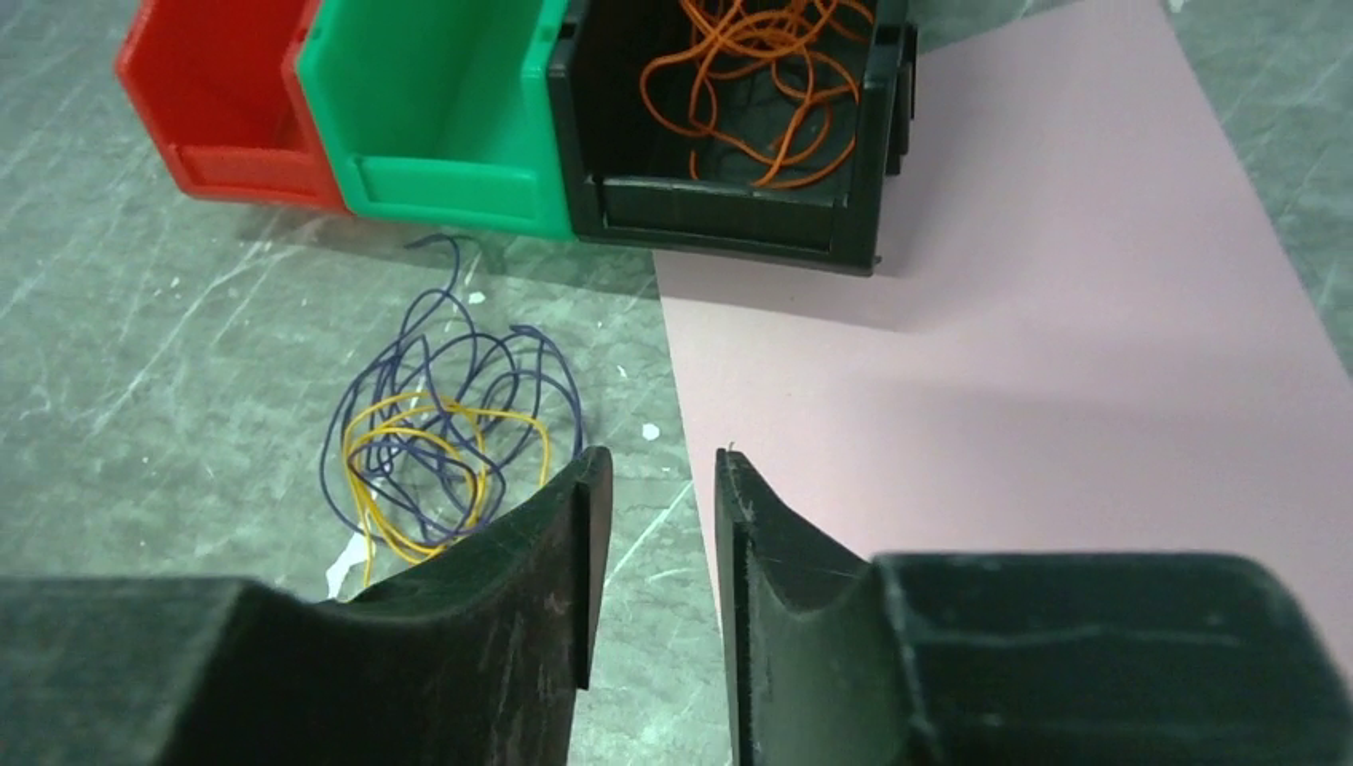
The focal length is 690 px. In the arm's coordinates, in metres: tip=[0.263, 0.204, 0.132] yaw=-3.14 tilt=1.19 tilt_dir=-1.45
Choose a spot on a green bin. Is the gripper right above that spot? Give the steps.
Green bin: at (420, 71)
Where the gripper would land: (769, 521)
Gap right in the picture ~ -0.157 m
Gap up in the picture ~ 0.215 m
Picture right, in the arm's axes = (cos(yaw), sin(yaw)) = (cos(-3.14), sin(-3.14)) = (-1.000, -0.002)
Picture up, in the arm's axes = (-sin(yaw), cos(yaw)) = (0.002, -1.000)
Move = gap right * picture right + gap up * picture up = -0.157 * (-1.000, -0.002) + 0.215 * (0.002, -1.000) = (0.157, -0.215) m
Goal = tip + move = (0.263, 0.204) + (0.157, -0.215) = (0.420, -0.011) m
Distance to move = sqrt(0.157**2 + (-0.215)**2) = 0.266 m
Lined up (within 0.02 m)? 0.266 >= 0.02, so no
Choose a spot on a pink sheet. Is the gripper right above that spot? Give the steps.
Pink sheet: at (1068, 390)
Where the gripper would land: (769, 521)
Gap right in the picture ~ 0.108 m
Gap up in the picture ~ 0.042 m
Picture right, in the arm's axes = (cos(yaw), sin(yaw)) = (cos(-3.14), sin(-3.14)) = (-1.000, -0.002)
Picture up, in the arm's axes = (-sin(yaw), cos(yaw)) = (0.002, -1.000)
Move = gap right * picture right + gap up * picture up = 0.108 * (-1.000, -0.002) + 0.042 * (0.002, -1.000) = (-0.108, -0.042) m
Goal = tip + move = (0.263, 0.204) + (-0.108, -0.042) = (0.155, 0.162) m
Distance to move = sqrt((-0.108)**2 + (-0.042)**2) = 0.116 m
Lined up (within 0.02 m)? 0.116 >= 0.02, so no
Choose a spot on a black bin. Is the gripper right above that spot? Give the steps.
Black bin: at (640, 206)
Where the gripper would land: (769, 521)
Gap right in the picture ~ -0.037 m
Gap up in the picture ~ 0.115 m
Picture right, in the arm's axes = (cos(yaw), sin(yaw)) = (cos(-3.14), sin(-3.14)) = (-1.000, -0.002)
Picture up, in the arm's axes = (-sin(yaw), cos(yaw)) = (0.002, -1.000)
Move = gap right * picture right + gap up * picture up = -0.037 * (-1.000, -0.002) + 0.115 * (0.002, -1.000) = (0.037, -0.115) m
Goal = tip + move = (0.263, 0.204) + (0.037, -0.115) = (0.300, 0.089) m
Distance to move = sqrt(0.037**2 + (-0.115)**2) = 0.121 m
Lined up (within 0.02 m)? 0.121 >= 0.02, so no
